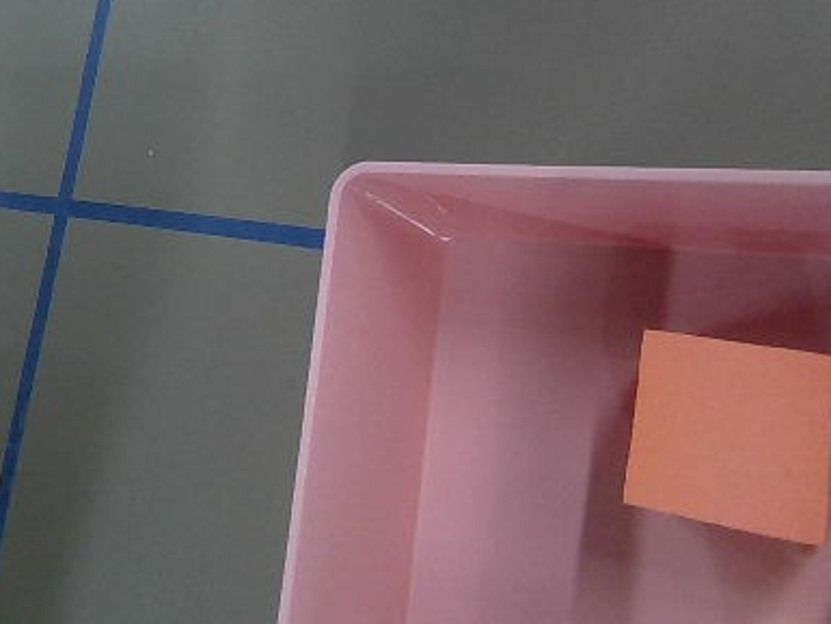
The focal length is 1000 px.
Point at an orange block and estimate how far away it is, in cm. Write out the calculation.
Position in the image: (734, 430)
Endpoints: (723, 522), (748, 345)
Span in the image = sqrt((748 - 723)**2 + (522 - 345)**2) = 179 px
True span ~ 6.1 cm
Distance = focal length * true span / span in the image = 1000 * 6.1 / 179 = 34.1 cm
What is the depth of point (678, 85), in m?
0.43
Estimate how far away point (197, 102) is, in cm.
54.9
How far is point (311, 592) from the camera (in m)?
0.37
